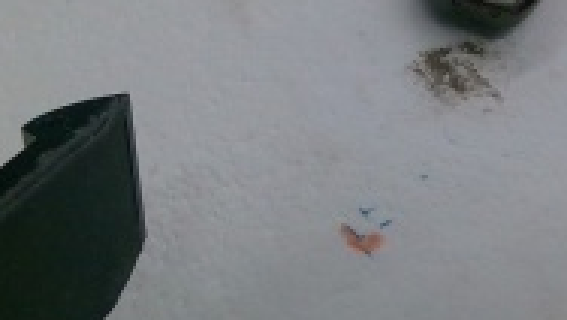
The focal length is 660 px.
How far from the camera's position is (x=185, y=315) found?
0.438 ft

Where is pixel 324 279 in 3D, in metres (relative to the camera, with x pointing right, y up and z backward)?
(0.009, -0.024, -0.138)

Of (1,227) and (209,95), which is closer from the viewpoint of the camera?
(1,227)

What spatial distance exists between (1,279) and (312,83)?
10.7 cm

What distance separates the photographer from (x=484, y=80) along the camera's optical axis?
0.541 feet

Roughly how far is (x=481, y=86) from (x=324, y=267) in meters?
0.064

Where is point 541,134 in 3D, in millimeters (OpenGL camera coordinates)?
(64, 6, -157)

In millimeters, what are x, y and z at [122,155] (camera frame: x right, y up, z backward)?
(-21, 1, -92)

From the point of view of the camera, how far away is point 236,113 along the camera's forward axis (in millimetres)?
158

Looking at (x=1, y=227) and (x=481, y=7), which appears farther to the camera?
(x=481, y=7)

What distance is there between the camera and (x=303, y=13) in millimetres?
175

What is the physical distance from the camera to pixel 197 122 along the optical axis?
15.7cm

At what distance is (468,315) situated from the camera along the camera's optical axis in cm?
13.4

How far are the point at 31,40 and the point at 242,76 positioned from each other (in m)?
0.053

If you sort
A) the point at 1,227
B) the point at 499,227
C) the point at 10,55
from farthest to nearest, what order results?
the point at 10,55
the point at 499,227
the point at 1,227

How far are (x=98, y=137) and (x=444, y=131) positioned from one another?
0.095m

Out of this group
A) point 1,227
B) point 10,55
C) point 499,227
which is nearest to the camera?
point 1,227

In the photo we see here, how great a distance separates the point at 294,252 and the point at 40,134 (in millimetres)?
69

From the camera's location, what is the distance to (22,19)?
172mm

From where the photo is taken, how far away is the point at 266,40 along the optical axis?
6.69 inches

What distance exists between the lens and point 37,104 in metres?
0.159
